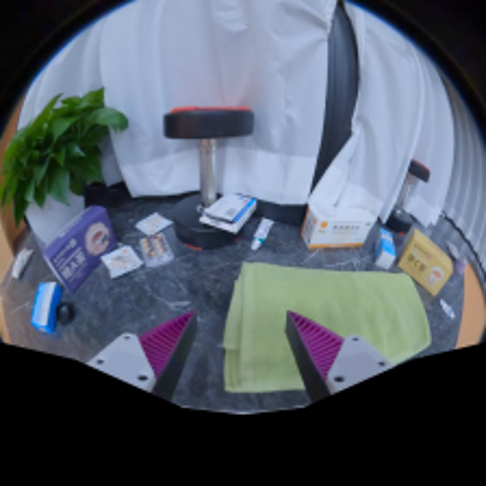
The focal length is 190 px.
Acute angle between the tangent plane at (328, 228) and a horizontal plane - 87 deg
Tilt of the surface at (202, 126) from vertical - 1 deg
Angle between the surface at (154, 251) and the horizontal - 2 deg
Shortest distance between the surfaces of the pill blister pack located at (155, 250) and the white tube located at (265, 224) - 6 inches
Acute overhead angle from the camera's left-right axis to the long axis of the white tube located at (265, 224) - 73 deg
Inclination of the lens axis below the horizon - 40 deg
